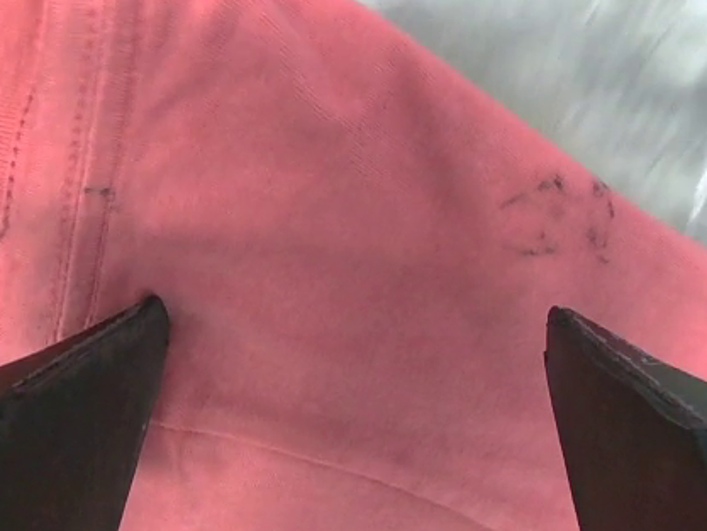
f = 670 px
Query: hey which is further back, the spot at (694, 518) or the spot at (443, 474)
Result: The spot at (443, 474)
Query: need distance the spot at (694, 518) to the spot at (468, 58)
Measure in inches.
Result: 4.2 inches
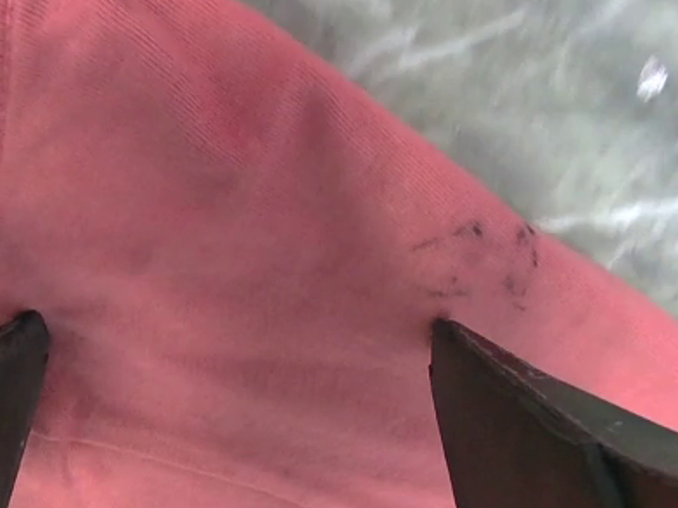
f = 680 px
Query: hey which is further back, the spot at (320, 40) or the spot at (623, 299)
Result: The spot at (623, 299)
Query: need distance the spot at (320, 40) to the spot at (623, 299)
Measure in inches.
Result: 3.9 inches
